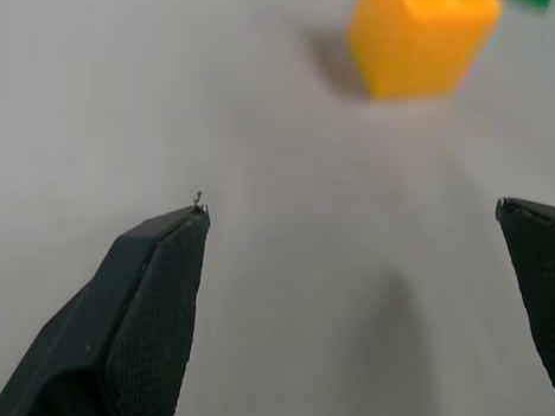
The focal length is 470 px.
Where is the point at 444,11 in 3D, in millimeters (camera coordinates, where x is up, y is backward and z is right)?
(54, -124, 46)

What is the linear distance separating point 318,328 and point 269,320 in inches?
0.47

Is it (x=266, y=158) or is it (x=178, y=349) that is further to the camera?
(x=266, y=158)

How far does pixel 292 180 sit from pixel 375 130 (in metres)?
0.034

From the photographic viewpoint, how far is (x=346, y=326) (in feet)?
0.371

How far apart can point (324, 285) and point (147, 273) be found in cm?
5.8

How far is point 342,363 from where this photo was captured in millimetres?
109

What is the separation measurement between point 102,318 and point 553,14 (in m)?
0.214

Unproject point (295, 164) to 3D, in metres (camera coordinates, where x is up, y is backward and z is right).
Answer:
(0.013, -0.136, 0.005)

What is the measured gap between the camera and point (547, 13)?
190mm

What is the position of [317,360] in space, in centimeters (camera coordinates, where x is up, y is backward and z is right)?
(-3.5, -10.8, 0.9)

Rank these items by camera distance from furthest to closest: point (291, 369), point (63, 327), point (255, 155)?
1. point (255, 155)
2. point (291, 369)
3. point (63, 327)

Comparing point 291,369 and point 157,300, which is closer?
point 157,300

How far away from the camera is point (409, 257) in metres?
0.123

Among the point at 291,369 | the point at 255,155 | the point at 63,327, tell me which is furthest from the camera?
the point at 255,155

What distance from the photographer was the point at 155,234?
3.07 inches

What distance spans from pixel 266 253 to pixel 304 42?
8.3 cm

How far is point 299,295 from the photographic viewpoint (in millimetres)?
115

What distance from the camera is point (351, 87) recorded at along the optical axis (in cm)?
15.4

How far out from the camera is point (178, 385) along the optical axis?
0.257 feet

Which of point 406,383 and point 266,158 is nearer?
point 406,383

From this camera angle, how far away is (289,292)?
0.378 ft

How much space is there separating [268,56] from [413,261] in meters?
0.084
